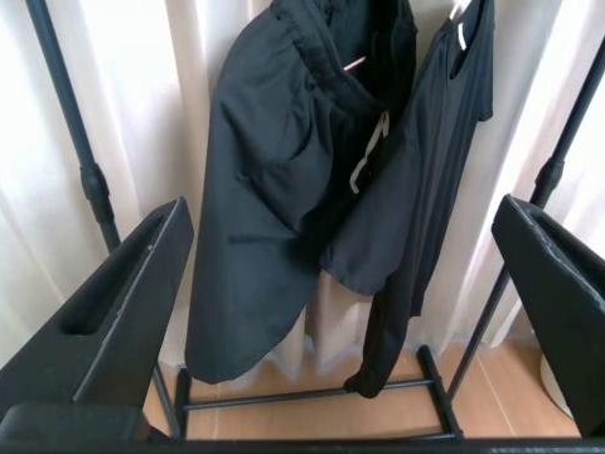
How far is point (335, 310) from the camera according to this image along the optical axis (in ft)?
3.722

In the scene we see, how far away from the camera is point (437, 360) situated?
4.310 ft

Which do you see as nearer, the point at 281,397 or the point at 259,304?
the point at 259,304

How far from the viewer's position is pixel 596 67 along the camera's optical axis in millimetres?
671

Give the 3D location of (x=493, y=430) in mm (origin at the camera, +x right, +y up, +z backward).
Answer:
(548, -585, -1144)

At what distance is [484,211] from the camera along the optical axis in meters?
0.915

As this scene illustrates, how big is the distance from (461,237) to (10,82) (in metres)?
0.961

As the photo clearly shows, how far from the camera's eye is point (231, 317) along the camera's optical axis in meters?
0.622

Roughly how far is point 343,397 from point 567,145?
2.939ft

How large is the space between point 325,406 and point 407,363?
1.007 feet

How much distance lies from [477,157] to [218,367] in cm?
65.1

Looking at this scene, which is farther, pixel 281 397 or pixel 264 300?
pixel 281 397

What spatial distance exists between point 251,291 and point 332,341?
67.5 cm

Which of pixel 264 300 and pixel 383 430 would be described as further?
pixel 383 430

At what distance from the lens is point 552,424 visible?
3.807 ft

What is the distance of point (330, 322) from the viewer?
1160 mm

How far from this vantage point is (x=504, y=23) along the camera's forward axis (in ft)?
2.236

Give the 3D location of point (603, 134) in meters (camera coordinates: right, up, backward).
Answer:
(0.637, 0.196, -0.838)

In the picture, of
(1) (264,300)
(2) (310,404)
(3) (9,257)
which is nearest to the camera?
(1) (264,300)

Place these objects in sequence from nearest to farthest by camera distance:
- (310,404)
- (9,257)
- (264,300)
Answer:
(264,300) → (9,257) → (310,404)

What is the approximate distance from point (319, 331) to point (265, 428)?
30.7 centimetres

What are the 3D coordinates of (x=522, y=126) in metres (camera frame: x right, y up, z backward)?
(0.434, 0.198, -0.790)

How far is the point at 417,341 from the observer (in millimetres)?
1301
